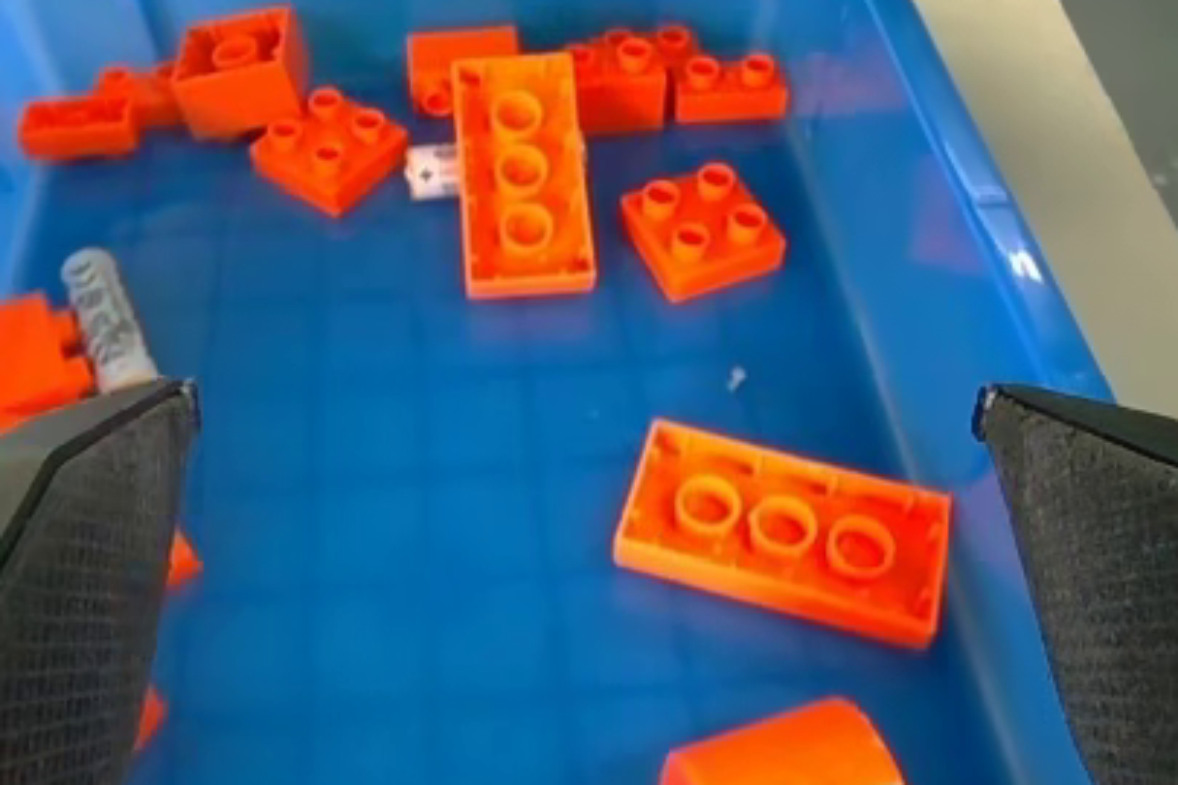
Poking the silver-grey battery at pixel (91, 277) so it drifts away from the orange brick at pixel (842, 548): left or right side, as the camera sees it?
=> Right.
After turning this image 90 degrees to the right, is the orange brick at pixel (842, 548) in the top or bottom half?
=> Bottom.
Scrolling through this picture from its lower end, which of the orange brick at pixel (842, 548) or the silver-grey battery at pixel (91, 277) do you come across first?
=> The orange brick.
